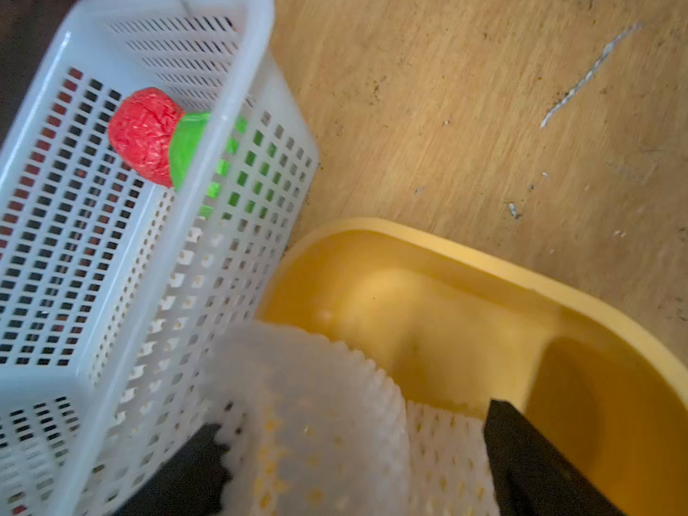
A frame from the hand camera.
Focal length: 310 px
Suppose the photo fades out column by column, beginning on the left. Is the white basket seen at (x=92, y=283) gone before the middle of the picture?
yes

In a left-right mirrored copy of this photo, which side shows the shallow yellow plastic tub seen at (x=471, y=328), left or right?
left

